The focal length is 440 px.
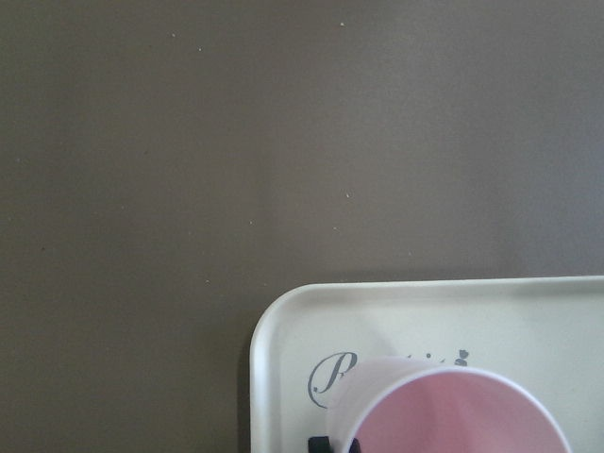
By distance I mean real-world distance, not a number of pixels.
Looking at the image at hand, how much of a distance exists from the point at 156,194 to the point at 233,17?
0.383ft

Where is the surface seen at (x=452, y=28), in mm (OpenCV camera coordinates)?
(95, -126, 277)

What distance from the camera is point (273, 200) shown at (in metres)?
0.244

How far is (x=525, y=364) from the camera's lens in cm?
24.0

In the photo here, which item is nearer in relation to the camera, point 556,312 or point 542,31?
point 556,312

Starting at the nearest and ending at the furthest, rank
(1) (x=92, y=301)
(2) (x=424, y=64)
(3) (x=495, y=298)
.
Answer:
1. (1) (x=92, y=301)
2. (3) (x=495, y=298)
3. (2) (x=424, y=64)

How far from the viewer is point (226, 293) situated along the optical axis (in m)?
0.232

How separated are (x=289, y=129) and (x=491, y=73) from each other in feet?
0.438

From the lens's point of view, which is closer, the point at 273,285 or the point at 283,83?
the point at 273,285

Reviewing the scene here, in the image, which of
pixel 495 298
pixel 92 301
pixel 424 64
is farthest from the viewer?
pixel 424 64

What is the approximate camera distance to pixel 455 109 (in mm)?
266

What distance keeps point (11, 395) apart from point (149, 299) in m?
0.078

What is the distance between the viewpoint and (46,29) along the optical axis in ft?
0.812

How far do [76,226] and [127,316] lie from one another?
5.5 cm

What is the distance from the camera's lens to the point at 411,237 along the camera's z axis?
9.79 inches

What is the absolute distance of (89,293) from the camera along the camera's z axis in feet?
0.736

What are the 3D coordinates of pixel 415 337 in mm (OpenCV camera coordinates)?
(61, 58, 236)

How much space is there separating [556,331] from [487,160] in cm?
10.5

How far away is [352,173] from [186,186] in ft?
0.306

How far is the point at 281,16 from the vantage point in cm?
26.5

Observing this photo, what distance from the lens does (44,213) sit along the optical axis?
22.9cm

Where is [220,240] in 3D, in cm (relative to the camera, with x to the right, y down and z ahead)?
(-4.4, 0.6, 23.7)
